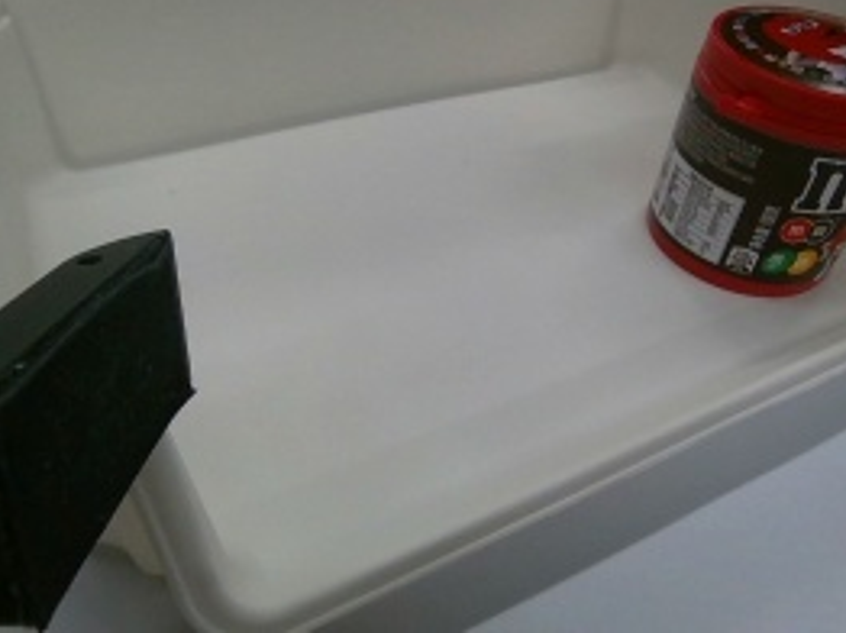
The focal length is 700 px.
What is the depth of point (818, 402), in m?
0.19
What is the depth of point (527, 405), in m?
0.20
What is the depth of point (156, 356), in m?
0.09
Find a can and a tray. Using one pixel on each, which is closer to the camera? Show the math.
Can: pixel (789, 150), depth ≈ 19.6 cm
Tray: pixel (298, 17), depth ≈ 26.8 cm
Comparison: 19.6 < 26.8
Closer to the camera: can
